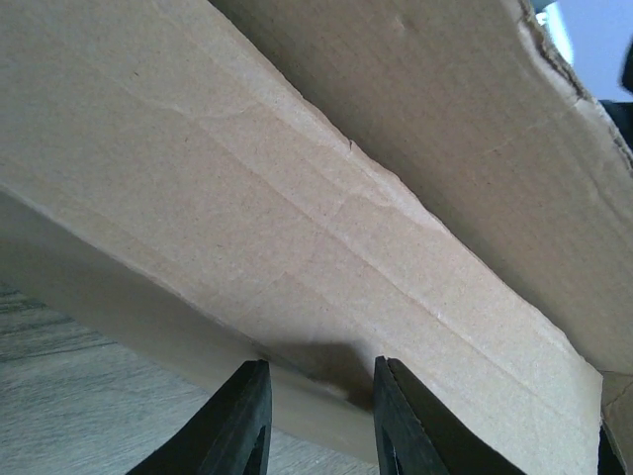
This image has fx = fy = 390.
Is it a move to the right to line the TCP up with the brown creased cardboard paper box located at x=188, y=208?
no

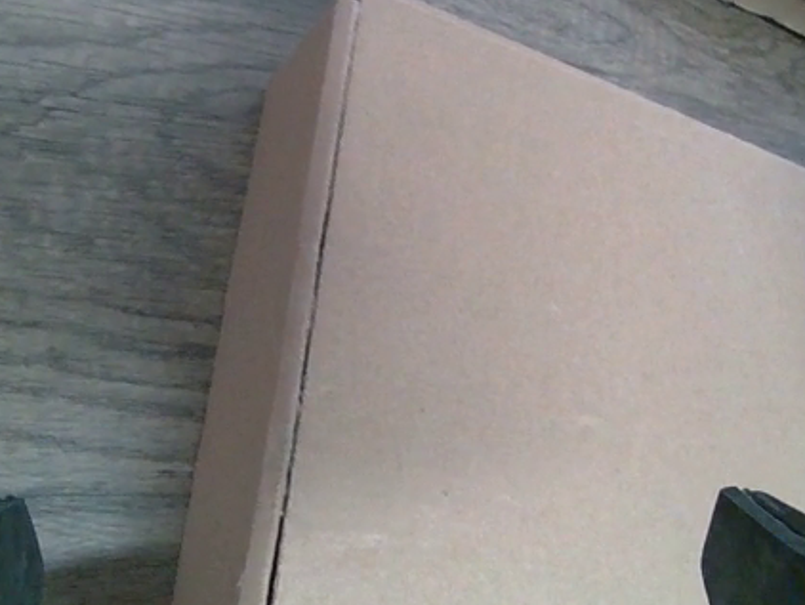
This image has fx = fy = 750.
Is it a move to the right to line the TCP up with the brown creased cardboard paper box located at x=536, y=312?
yes

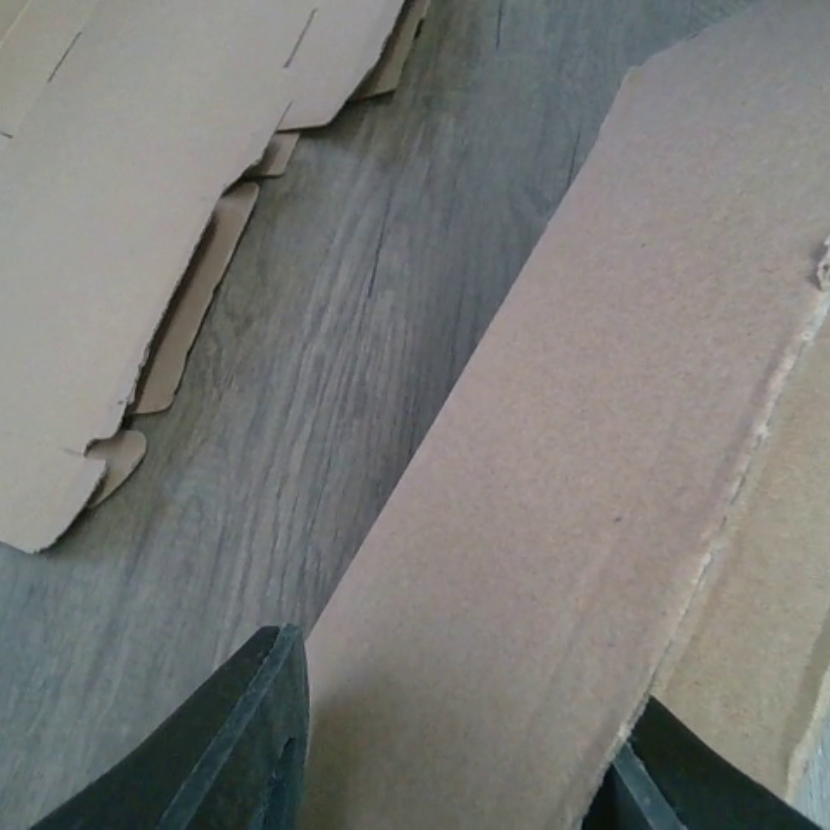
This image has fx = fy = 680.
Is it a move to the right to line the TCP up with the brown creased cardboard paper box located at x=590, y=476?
yes

